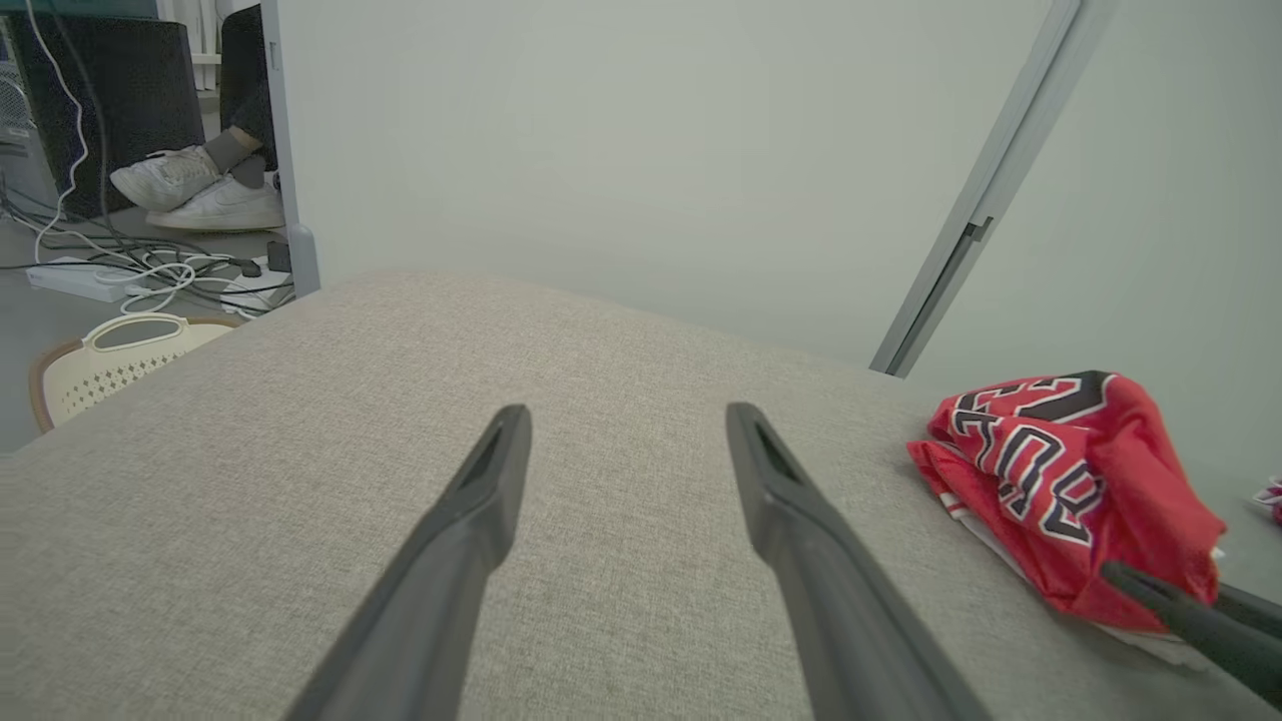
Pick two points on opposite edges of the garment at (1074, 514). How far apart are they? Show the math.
Physical span ≈ 11.0 cm
Edges: (1020, 576), (1162, 417)
Apparent span = √((1162 - 1020)² + (576 - 417)²) = 213 px
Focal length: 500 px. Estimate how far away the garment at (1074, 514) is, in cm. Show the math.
Distance = focal length × physical span / apparent span = 500 × 11.0 / 213 = 25.8 cm
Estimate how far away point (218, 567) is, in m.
0.188
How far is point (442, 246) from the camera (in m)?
0.782
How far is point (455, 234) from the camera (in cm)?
76.9
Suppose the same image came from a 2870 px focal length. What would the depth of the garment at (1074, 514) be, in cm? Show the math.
Distance = focal length × physical span / apparent span = 2870 × 11.0 / 213 = 148.2 cm
